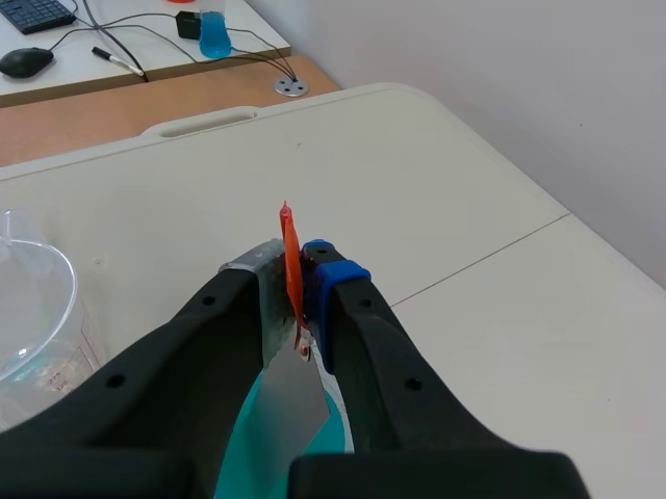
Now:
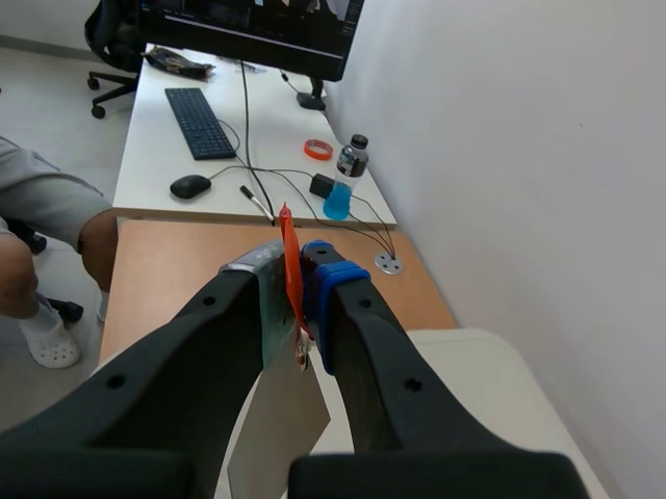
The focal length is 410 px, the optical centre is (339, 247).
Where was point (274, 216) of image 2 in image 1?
[143, 70]
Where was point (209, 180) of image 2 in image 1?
[50, 51]
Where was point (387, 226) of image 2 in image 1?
[281, 51]
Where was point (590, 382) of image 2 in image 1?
[515, 112]
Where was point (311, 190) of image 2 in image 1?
[181, 35]
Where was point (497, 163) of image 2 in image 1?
out of view
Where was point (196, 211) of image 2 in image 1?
[44, 87]
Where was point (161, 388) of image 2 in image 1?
on the gripper
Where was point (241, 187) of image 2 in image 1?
[93, 49]
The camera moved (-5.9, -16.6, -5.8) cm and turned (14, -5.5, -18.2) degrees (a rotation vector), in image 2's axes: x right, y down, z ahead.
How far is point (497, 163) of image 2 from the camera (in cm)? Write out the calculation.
Match in image 1: out of view, so can't triangulate
Estimated depth ≈ 79.6 cm
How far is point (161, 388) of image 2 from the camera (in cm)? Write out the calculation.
Match in image 1: it moves with the camera, so can't triangulate
Estimated depth ≈ 6.7 cm
